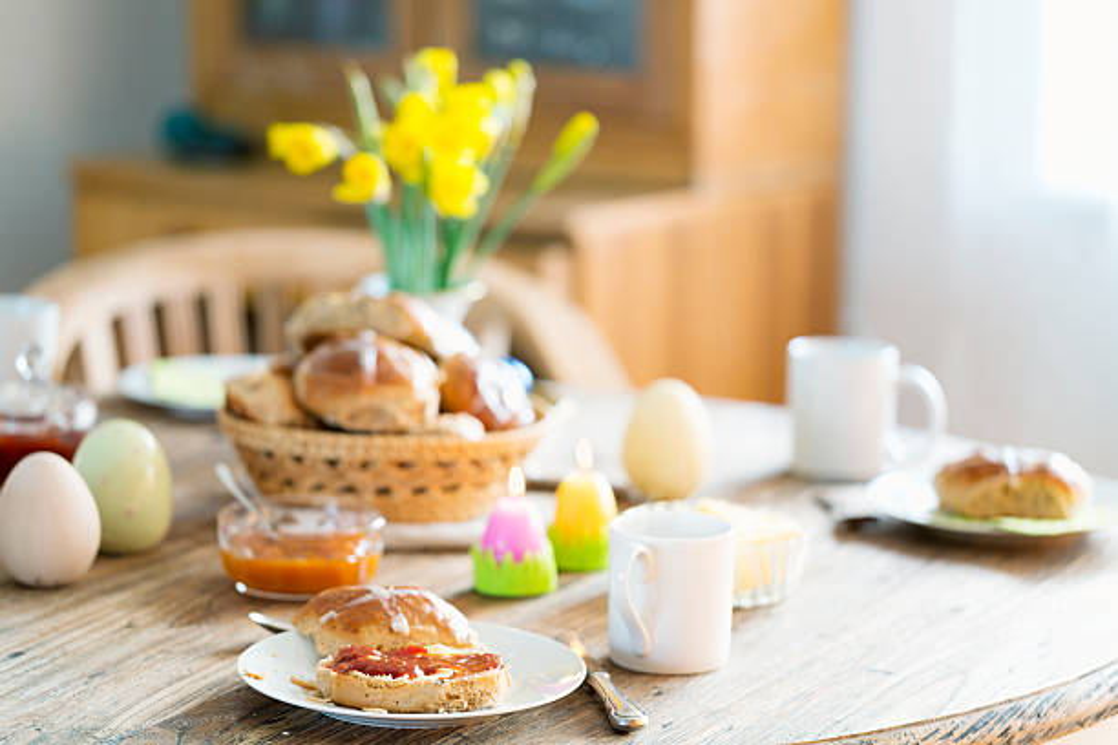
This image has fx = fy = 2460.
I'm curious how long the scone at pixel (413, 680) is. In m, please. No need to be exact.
0.1
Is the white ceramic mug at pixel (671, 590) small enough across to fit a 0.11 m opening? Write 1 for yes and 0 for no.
1
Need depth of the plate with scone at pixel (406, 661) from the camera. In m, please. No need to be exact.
1.4
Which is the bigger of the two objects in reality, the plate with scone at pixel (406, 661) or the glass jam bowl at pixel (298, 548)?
plate with scone
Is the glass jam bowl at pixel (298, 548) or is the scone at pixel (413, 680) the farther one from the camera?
glass jam bowl
